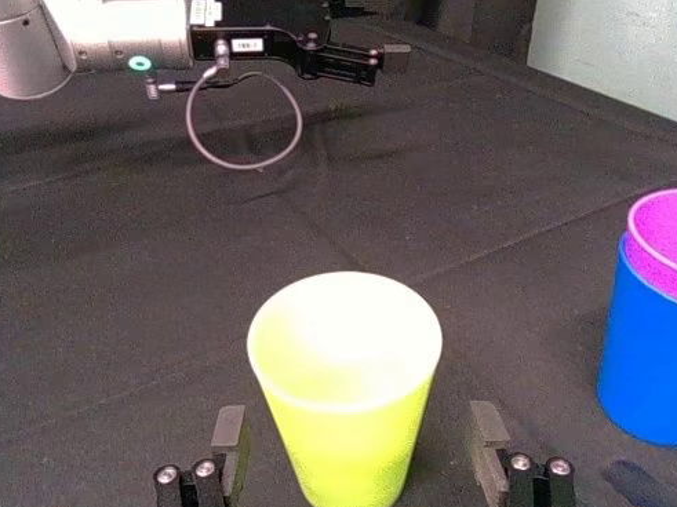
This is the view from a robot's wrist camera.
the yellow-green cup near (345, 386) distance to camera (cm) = 21
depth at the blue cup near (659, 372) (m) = 0.20
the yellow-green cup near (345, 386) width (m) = 0.06
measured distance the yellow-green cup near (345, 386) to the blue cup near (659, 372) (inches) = 5
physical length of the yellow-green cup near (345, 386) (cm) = 9
